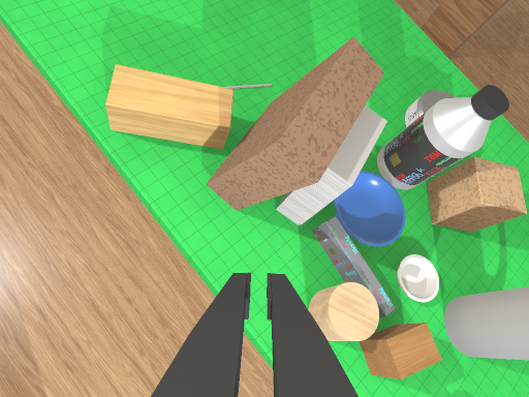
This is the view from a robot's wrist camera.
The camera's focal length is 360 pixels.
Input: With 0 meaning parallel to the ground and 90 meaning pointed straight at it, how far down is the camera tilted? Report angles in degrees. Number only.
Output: 63
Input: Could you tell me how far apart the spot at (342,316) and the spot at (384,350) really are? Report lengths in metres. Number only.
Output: 0.05
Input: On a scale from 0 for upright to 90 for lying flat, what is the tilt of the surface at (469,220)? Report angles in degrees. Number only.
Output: 0
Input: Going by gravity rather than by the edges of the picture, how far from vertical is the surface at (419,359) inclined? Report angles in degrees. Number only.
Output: 90
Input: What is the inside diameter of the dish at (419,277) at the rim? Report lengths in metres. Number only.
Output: 0.05
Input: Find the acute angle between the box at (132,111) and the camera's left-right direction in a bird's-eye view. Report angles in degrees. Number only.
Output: 2
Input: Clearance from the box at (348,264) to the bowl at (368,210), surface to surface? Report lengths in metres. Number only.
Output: 0.01
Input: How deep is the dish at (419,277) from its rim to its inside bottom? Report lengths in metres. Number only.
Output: 0.01
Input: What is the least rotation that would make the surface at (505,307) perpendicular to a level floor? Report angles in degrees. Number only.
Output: 0
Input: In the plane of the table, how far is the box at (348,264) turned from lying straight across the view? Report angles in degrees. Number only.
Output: 57
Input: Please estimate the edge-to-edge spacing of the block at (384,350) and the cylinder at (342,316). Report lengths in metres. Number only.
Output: 0.01
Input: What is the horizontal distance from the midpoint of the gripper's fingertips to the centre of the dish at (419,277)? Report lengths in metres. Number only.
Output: 0.23
